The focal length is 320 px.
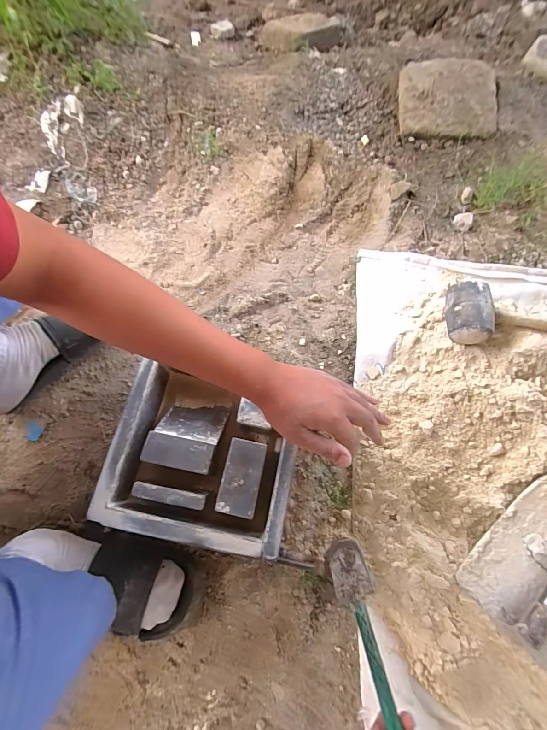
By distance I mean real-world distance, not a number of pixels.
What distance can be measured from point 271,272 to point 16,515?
0.603 metres

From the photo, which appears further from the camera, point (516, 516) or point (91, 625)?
point (516, 516)

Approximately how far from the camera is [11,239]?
0.787 ft

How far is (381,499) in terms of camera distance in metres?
0.506

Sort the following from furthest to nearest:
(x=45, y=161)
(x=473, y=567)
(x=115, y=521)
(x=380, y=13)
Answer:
1. (x=380, y=13)
2. (x=45, y=161)
3. (x=473, y=567)
4. (x=115, y=521)

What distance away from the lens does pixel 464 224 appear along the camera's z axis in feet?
2.165

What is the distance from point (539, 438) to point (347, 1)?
1841mm

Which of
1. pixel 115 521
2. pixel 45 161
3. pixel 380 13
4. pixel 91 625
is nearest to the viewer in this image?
pixel 91 625

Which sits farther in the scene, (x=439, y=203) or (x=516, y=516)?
(x=439, y=203)

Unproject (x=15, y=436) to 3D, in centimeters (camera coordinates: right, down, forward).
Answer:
(-43.2, 11.9, 54.3)

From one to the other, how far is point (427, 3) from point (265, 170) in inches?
48.19

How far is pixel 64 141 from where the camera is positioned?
0.725 meters

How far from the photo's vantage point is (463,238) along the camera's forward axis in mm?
661

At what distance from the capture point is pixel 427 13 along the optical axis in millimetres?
1192

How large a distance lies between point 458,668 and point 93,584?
0.484 metres

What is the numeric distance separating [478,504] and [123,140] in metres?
1.006

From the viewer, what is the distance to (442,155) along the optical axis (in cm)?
71.2

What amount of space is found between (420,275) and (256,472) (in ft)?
1.571

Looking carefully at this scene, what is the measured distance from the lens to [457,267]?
0.626 metres

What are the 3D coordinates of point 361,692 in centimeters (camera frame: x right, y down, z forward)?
(12.2, 45.3, 44.7)

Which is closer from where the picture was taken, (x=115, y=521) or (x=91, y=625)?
(x=91, y=625)

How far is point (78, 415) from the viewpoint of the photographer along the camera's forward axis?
21.76 inches

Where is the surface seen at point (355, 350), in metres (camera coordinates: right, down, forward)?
(0.149, -0.026, 0.591)
